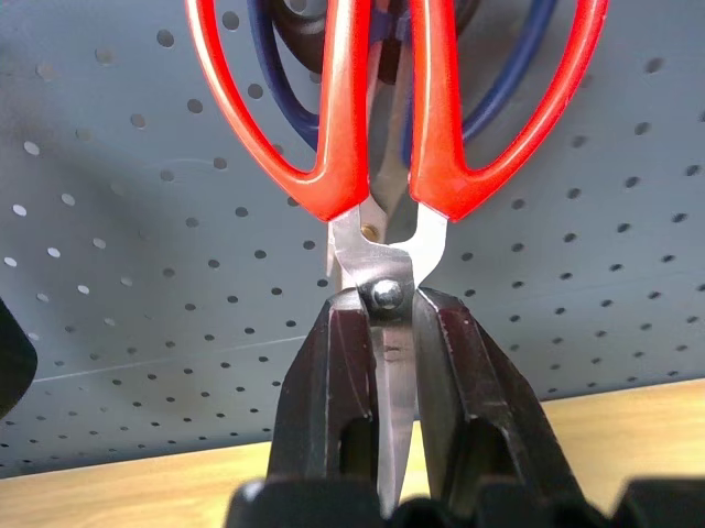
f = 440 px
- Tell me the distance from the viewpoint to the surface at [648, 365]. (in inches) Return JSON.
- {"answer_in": 11.6}
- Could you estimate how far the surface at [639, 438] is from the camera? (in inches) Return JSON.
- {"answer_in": 10.0}
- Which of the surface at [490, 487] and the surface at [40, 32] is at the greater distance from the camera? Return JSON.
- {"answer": "surface at [40, 32]"}
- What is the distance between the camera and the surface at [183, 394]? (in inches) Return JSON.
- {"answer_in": 12.4}
